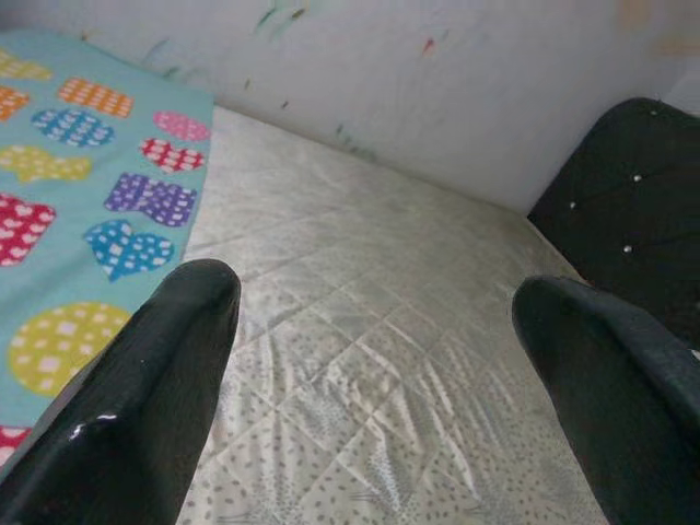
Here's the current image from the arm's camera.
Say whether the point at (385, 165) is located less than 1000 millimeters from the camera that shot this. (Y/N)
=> N
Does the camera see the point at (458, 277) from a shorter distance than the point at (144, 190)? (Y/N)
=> N
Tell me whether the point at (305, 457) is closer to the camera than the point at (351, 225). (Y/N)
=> Y
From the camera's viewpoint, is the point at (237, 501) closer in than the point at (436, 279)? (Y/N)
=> Y
